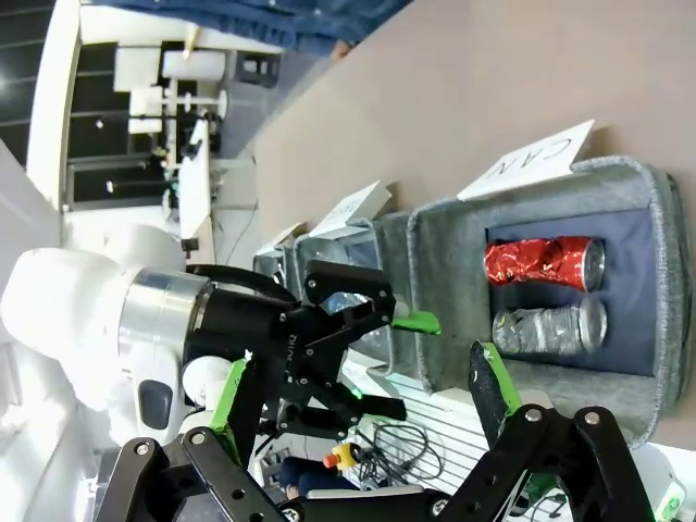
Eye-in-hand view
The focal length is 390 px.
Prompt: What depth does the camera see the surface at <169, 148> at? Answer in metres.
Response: approx. 4.500 m

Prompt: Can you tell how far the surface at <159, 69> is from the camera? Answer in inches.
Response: approx. 164.1 in

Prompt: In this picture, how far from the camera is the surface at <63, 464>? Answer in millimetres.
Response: approx. 2949 mm

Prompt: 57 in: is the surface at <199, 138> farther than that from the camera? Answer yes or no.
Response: yes

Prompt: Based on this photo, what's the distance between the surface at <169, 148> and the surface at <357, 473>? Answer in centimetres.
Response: approx. 462.8 cm

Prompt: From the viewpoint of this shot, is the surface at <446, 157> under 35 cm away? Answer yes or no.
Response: no

